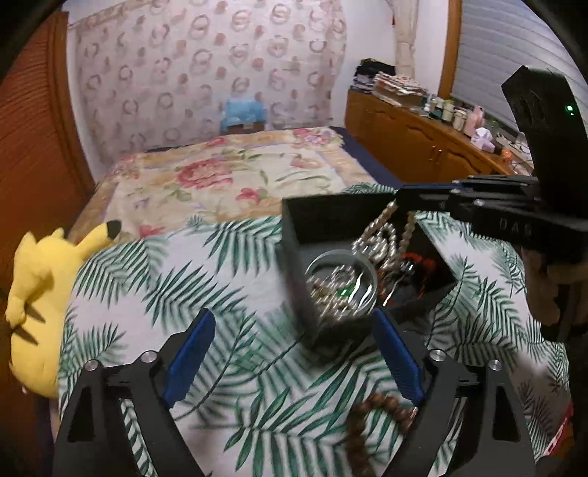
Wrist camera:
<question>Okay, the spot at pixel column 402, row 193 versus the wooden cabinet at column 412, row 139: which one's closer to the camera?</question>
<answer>the spot at pixel column 402, row 193</answer>
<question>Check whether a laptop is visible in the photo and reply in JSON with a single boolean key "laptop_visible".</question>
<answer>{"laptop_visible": false}</answer>
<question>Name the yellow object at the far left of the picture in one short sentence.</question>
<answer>It looks like a yellow plush toy.</answer>
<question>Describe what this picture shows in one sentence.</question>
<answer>A black robotic gripper holds some jewelry over an open dark box of bracelets and beads on a leaf-patterned tablecloth, with a bed and wooden furniture in the background.</answer>
